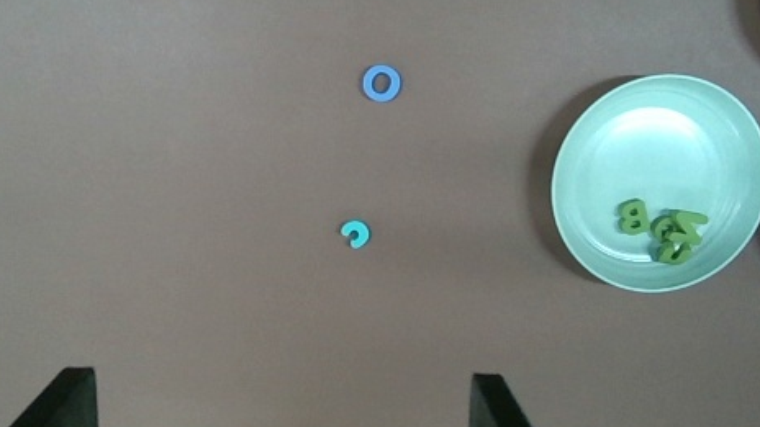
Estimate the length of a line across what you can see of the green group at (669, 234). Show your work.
Real size ≈ 7.6 cm
Edges: (619, 223), (699, 242)
Apparent size = √((699 - 619)² + (242 - 223)²) = 82 px
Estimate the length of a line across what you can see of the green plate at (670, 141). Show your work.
Real size ≈ 19.7 cm
Edges: (660, 76), (660, 290)
Apparent size = 290 - 76 = 214 px
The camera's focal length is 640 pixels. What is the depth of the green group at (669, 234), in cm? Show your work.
Depth = focal length × real size / apparent size = 640 × 7.6 / 82 = 59.3 cm
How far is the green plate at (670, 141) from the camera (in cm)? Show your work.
Depth = focal length × real size / apparent size = 640 × 19.7 / 214 = 58.9 cm
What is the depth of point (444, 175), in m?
0.584
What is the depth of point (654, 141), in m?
0.581
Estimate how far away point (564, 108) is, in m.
0.577
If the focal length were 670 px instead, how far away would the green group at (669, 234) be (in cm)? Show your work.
Depth = focal length × real size / apparent size = 670 × 7.6 / 82 = 62.1 cm
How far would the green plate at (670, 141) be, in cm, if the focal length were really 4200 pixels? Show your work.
Depth = focal length × real size / apparent size = 4200 × 19.7 / 214 = 386.6 cm
